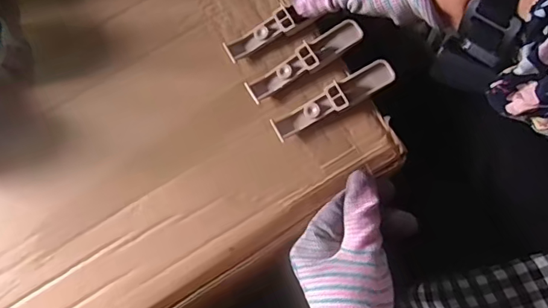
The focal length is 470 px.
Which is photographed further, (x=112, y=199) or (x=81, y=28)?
(x=81, y=28)

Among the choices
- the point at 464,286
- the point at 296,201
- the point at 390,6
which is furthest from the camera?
the point at 464,286

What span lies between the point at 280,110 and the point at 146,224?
0.132 m

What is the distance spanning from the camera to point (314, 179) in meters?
0.352

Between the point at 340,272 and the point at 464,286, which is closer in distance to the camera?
the point at 340,272

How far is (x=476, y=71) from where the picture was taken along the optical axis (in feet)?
1.081

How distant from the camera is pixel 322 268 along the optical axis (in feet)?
1.065

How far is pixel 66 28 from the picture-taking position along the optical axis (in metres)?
0.411

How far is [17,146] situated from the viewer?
1.263 feet

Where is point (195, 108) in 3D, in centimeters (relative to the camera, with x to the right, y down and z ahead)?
(-6.3, -3.7, 38.0)

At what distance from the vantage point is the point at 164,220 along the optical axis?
0.359 meters

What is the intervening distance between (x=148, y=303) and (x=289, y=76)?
0.640 feet

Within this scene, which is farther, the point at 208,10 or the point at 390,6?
the point at 208,10

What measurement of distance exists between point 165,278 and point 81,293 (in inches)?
2.59

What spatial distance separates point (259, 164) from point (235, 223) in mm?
47

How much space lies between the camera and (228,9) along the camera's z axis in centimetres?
39.7

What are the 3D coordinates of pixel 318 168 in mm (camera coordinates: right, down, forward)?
(34, 10, 354)

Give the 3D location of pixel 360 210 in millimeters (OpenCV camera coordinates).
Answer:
(61, 38, 331)

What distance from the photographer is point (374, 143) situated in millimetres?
353

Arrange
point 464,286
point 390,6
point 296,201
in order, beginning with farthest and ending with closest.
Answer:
point 464,286 → point 296,201 → point 390,6

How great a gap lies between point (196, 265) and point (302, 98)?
147 mm

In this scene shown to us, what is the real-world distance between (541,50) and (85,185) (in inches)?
13.06

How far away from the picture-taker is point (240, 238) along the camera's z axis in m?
0.348
